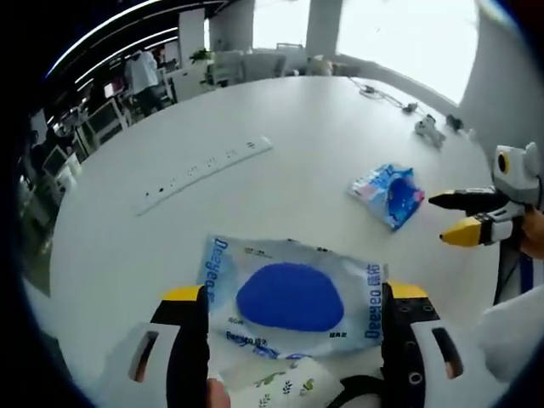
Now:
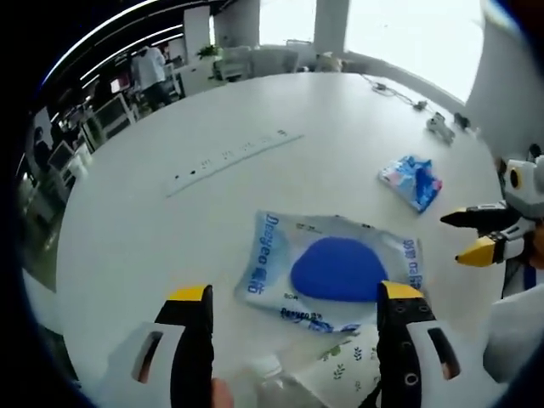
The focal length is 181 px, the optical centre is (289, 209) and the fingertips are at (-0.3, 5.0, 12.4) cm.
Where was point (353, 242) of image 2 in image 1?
[306, 268]
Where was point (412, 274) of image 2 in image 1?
[373, 303]
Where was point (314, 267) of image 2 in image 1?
[261, 293]
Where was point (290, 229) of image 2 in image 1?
[238, 254]
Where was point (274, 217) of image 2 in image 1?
[223, 241]
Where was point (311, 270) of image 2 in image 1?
[257, 296]
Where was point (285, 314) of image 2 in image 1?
[230, 336]
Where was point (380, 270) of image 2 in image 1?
[335, 299]
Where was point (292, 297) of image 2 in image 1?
[237, 321]
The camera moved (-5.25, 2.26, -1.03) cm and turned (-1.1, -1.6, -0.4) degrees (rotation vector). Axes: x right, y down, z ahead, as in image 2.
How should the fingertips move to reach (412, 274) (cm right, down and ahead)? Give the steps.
In image 1: (373, 303)
Lens distortion: too large to triangulate
Estimated depth: about 17.0 cm
Right of the camera: about 14.8 cm
Down from the camera: about 7.7 cm
From the fingertips = (right, down, depth) - fingertips = (14.8, 7.7, 17.0) - (-0.3, 5.0, 12.4) = (15.1, 2.7, 4.6) cm
Between the fingers? no
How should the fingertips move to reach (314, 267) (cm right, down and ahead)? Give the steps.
In image 1: (261, 293)
Lens distortion: too large to triangulate
Estimated depth: about 18.3 cm
Right of the camera: about 2.7 cm
Down from the camera: about 6.1 cm
From the fingertips = (right, down, depth) - fingertips = (2.7, 6.1, 18.3) - (-0.3, 5.0, 12.4) = (3.0, 1.1, 5.9) cm
Between the fingers? no
